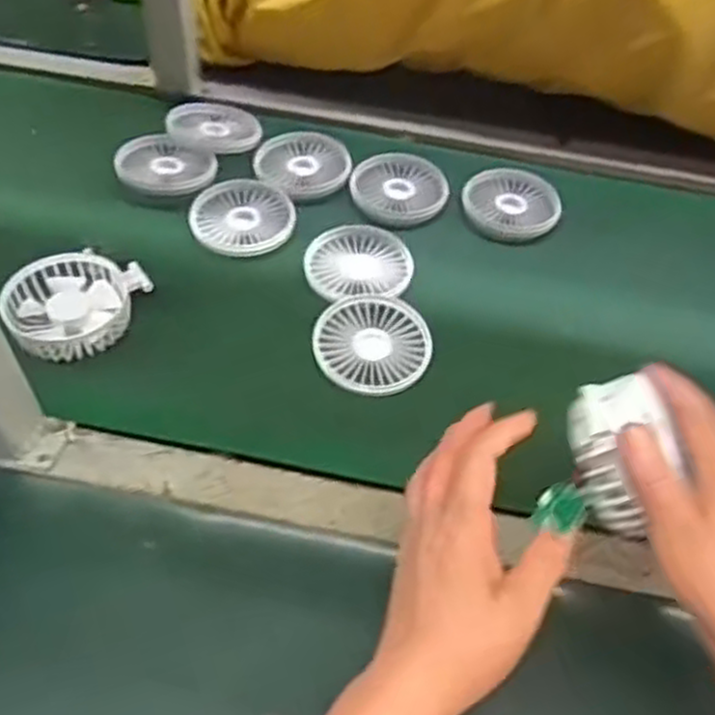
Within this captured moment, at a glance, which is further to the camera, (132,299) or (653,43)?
(653,43)

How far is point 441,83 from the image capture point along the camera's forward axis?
2.652 feet

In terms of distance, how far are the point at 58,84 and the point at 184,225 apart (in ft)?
0.83

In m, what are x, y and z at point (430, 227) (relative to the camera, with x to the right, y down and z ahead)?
(0.067, -0.117, 0.703)

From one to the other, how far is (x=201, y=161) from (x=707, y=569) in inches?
22.53

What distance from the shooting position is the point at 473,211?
70.6 cm

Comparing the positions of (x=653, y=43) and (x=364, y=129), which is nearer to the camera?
(x=653, y=43)

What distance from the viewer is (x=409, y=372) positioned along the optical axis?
57.6 centimetres

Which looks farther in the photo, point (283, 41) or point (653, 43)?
point (283, 41)

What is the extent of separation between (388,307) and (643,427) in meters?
0.27

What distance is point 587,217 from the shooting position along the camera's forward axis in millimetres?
705

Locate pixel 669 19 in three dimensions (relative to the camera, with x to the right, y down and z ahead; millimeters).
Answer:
(275, -297, 686)

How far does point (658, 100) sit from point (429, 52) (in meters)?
0.22

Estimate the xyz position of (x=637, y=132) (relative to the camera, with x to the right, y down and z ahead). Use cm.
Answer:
(27.9, -22.3, 77.2)

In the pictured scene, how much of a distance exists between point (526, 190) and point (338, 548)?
41.3cm

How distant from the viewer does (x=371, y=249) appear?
65.5 centimetres

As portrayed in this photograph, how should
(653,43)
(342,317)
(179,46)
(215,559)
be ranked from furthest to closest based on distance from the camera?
1. (179,46)
2. (653,43)
3. (342,317)
4. (215,559)

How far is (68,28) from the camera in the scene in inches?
35.11

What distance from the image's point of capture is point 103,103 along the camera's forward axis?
0.78 m

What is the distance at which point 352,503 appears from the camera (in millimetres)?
492

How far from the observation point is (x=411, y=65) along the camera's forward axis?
2.629 ft

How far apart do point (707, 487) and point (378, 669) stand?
0.19 metres

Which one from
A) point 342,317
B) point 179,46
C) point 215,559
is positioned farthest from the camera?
point 179,46
